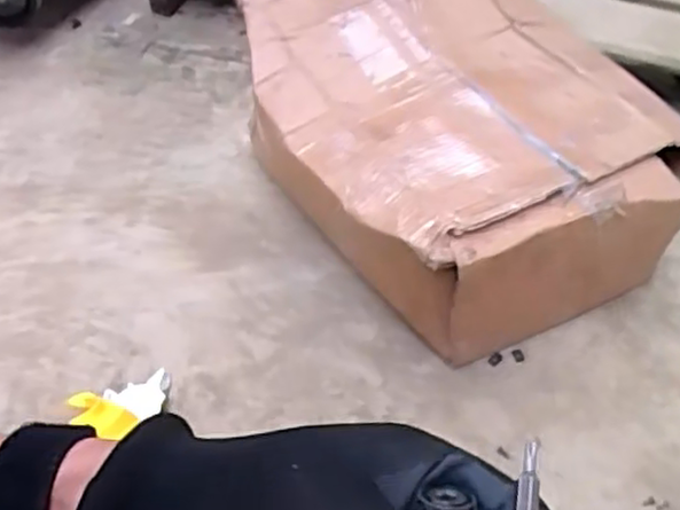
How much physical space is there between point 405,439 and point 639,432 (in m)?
0.666

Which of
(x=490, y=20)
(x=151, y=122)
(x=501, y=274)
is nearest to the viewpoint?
(x=501, y=274)

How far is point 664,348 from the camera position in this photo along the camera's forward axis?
0.893m

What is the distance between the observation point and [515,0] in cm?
102.3

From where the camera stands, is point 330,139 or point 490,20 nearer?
point 330,139

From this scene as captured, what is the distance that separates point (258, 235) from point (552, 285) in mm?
374

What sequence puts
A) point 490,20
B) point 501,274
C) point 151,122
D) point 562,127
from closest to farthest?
point 501,274 → point 562,127 → point 490,20 → point 151,122

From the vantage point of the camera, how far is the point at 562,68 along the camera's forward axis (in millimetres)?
914

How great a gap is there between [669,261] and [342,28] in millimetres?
500

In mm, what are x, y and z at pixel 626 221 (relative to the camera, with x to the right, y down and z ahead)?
(290, -34, 774)

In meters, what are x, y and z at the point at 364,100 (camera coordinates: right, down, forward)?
(0.028, -0.170, 0.874)

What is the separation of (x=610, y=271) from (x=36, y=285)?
656mm

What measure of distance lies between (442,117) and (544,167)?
4.87 inches

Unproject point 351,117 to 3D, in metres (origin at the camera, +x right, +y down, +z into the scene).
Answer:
(0.014, -0.148, 0.860)

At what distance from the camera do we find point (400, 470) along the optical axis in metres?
0.234

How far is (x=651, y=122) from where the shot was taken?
2.775ft

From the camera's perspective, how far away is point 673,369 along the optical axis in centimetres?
87.6

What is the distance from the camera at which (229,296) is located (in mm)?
946

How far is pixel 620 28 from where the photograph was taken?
108.3 cm

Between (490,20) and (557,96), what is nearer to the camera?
(557,96)

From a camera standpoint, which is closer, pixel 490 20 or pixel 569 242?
pixel 569 242

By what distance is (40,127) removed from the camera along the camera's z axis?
113.1 centimetres

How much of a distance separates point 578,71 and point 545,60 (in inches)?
1.69
